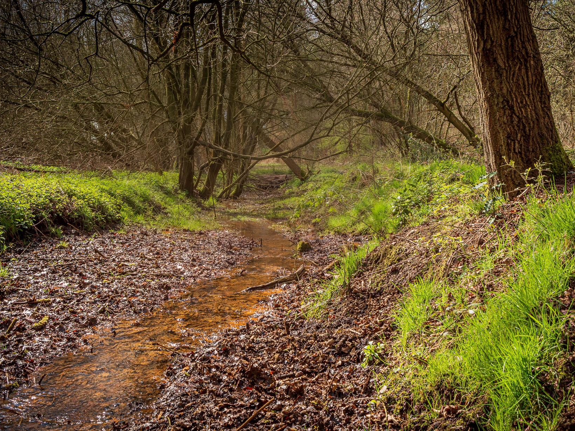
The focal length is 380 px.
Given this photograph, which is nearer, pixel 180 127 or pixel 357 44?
pixel 357 44

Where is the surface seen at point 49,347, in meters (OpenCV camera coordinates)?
(-2.27, 1.26, 3.68)

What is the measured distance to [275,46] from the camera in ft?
30.8

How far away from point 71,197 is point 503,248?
315 inches

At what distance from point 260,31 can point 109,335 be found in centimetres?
758

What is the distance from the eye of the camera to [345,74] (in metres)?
9.73

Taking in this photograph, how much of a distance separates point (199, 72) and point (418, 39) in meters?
7.06

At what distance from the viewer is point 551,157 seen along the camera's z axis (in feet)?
12.6

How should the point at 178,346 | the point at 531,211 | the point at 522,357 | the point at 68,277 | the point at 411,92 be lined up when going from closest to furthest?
the point at 522,357 → the point at 531,211 → the point at 178,346 → the point at 68,277 → the point at 411,92

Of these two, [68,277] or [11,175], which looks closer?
[68,277]

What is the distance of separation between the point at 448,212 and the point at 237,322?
9.49ft

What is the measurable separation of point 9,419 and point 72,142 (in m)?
11.1

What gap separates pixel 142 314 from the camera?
15.3ft

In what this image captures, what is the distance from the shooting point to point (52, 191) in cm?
761

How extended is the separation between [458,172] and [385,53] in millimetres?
3275

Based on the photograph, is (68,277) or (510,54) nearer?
(510,54)

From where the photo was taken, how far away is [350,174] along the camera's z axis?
12818 mm

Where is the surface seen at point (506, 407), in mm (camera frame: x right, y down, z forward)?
(1160, 1018, 1965)

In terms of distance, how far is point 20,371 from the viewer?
10.7 ft

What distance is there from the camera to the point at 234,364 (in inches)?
131

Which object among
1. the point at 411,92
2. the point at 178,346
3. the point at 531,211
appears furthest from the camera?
the point at 411,92

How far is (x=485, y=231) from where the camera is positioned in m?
3.64

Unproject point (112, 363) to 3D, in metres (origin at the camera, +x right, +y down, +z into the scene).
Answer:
(-1.58, 1.34, 3.48)
